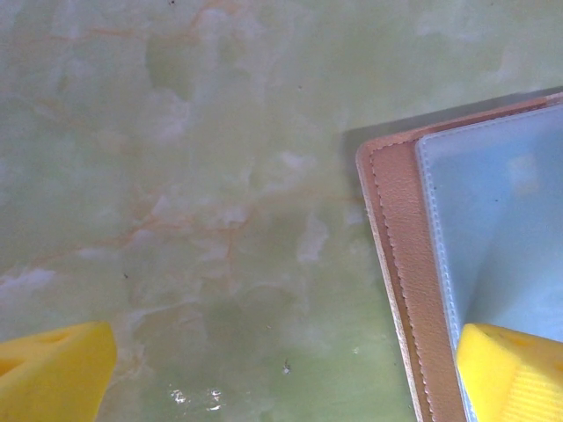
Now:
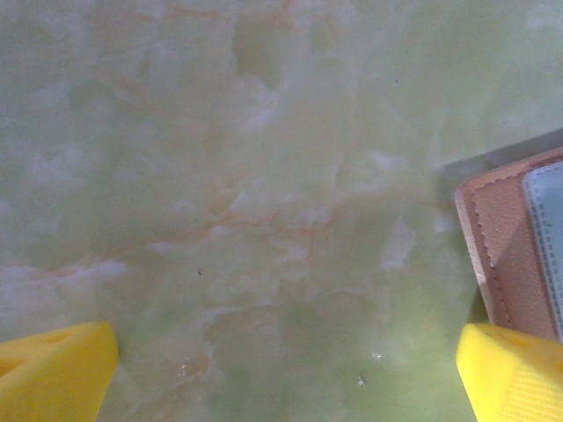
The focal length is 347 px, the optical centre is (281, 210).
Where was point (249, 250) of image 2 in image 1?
[171, 251]
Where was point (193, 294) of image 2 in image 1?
[120, 296]
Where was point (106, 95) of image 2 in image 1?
[26, 112]
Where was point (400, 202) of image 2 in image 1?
[311, 198]
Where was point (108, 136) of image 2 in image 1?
[31, 151]
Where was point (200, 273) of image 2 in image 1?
[126, 276]
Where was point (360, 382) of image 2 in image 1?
[285, 370]
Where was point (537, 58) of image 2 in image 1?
[427, 61]
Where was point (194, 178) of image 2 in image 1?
[116, 186]
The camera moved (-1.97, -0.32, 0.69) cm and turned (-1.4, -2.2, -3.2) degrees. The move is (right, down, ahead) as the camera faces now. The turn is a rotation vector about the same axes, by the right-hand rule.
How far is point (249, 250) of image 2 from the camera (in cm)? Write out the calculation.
In image 1: (171, 251)
Lens distortion: small
Without the rotation = (171, 251) rotated by (1.4, 2.2, 3.2) degrees = (184, 236)
Parallax in x = 184 − 249 = -65 px
Pixels from centre = 184 − 281 = -97 px
Depth = (focal length × move right − pixels from centre × move ahead) ÷ parallax = (347 × (-1.97) − (-97) × 0.69) ÷ (-65) = (-683.59 − (-66.93)) ÷ (-65) = -616.66 ÷ (-65) = 9.5 cm
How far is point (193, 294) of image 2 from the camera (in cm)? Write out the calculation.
In image 1: (120, 296)
Lens distortion: small
Without the rotation = (120, 296) rotated by (1.4, 2.2, 3.2) degrees = (133, 277)
Parallax in x = 133 − 193 = -60 px
Pixels from centre = 133 − 281 = -148 px
Depth = (focal length × move right − pixels from centre × move ahead) ÷ parallax = (347 × (-1.97) − (-148) × 0.69) ÷ (-60) = (-683.59 − (-102.12)) ÷ (-60) = -581.47 ÷ (-60) = 9.7 cm
